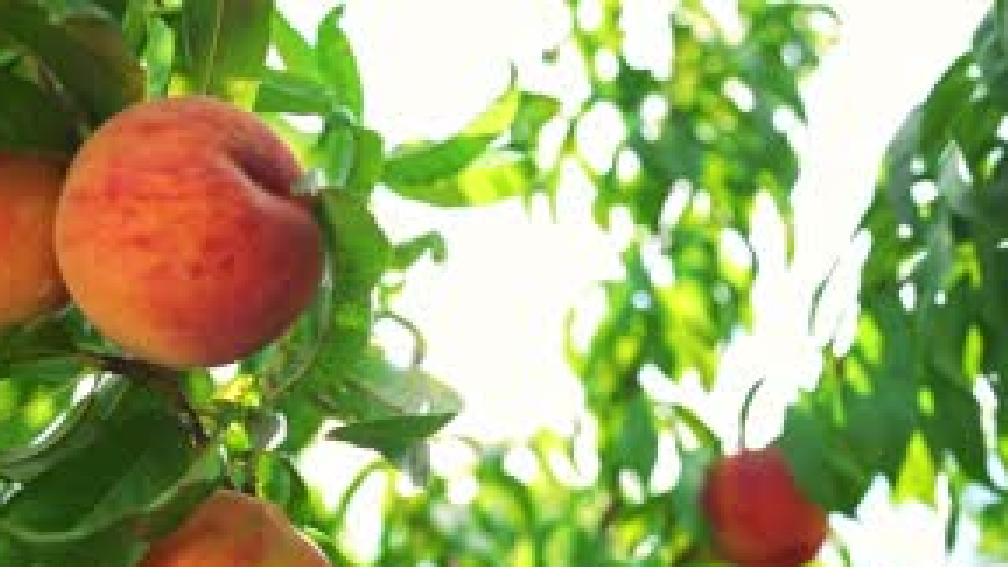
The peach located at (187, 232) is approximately 7.1 centimetres in width.
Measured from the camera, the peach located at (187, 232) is 67.9 centimetres away.
